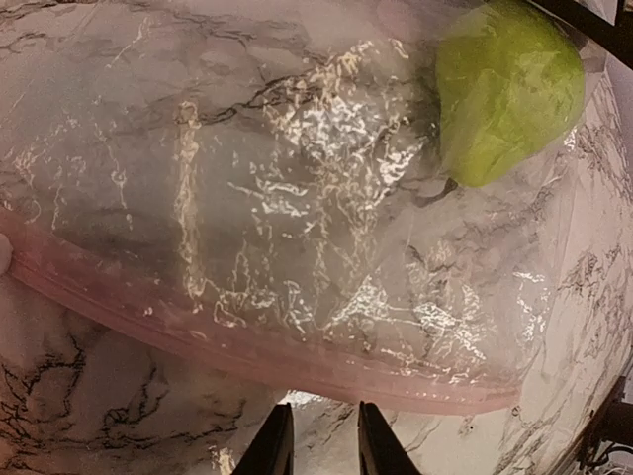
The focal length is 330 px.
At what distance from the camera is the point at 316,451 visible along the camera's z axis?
0.114m

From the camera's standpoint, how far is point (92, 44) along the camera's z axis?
79 mm

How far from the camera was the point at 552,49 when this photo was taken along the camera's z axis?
4.06 inches

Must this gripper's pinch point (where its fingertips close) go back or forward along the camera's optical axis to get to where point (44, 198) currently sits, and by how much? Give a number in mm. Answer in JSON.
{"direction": "back", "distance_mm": 18}

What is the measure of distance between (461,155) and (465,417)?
13.7 cm

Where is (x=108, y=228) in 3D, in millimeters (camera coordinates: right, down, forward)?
(-63, -5, 84)

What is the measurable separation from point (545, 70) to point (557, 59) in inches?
0.42

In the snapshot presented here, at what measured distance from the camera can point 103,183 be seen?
8.4cm

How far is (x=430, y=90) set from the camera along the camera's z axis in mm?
148

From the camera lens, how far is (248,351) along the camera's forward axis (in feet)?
0.341

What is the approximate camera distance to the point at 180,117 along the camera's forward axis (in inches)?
3.73

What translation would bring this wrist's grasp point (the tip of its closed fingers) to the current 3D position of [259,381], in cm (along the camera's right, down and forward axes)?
(-2.2, -0.7, 1.2)

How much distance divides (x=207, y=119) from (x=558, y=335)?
27.9 cm

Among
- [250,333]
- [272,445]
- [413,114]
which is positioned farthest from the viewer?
[413,114]

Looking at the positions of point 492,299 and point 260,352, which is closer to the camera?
point 260,352

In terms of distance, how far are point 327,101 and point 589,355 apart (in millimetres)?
366

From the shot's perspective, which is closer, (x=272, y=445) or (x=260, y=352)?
(x=272, y=445)

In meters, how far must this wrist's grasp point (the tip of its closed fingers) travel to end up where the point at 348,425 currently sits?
0.035

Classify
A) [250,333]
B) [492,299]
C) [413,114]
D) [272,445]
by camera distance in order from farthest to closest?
[492,299]
[413,114]
[250,333]
[272,445]

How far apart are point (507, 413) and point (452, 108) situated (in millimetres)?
190

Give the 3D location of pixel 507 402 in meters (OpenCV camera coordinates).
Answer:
(0.121, 0.103, 0.179)

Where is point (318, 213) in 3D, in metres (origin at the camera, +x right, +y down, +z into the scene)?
(-0.001, -0.011, 0.117)

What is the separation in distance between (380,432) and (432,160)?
0.386 feet

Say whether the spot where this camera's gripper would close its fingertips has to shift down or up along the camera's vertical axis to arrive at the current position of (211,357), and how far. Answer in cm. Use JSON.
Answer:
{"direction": "up", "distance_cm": 1.7}

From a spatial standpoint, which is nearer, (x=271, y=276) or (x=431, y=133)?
(x=271, y=276)

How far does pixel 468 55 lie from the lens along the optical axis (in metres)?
0.118

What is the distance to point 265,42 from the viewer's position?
108mm
